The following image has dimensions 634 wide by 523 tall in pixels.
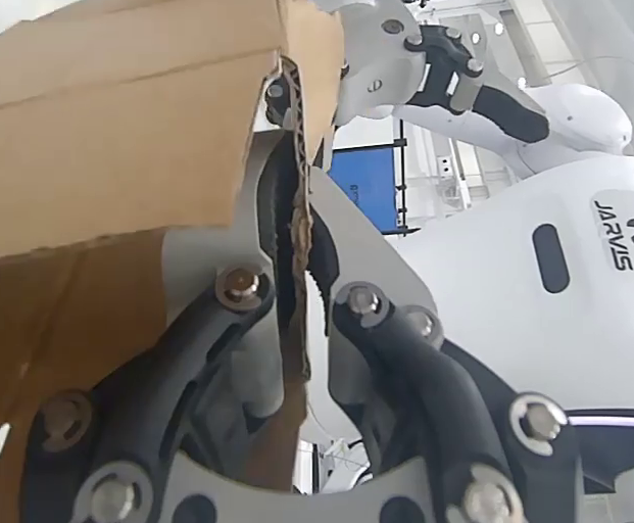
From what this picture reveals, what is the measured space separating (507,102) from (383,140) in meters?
4.152

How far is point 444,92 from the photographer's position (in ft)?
0.835

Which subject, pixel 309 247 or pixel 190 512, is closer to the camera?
pixel 190 512

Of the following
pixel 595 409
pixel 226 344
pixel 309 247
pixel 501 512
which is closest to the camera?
pixel 501 512

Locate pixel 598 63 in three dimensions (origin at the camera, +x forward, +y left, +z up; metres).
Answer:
(5.027, -3.079, 2.116)

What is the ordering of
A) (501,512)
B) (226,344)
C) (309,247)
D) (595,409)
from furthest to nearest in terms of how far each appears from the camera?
1. (595,409)
2. (309,247)
3. (226,344)
4. (501,512)

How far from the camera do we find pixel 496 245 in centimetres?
48.2

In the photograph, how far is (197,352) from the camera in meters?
0.082

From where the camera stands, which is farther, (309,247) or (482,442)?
(309,247)

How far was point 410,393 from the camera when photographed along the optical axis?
0.261 ft

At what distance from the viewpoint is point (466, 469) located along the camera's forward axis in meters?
0.067

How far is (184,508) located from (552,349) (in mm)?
411

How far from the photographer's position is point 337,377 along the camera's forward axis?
0.316ft

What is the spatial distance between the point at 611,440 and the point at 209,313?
17.00 inches

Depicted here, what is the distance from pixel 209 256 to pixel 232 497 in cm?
4.6

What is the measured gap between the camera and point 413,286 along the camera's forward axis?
0.098 meters

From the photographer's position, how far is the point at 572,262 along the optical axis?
424 mm

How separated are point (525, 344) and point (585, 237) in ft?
0.344

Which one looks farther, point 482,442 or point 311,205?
point 311,205

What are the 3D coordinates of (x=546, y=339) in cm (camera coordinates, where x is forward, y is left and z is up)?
(42.2, -19.0, -6.4)

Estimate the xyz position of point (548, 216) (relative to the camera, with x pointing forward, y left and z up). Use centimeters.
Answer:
(46.1, -21.8, 4.2)

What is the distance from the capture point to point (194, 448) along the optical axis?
0.254 ft
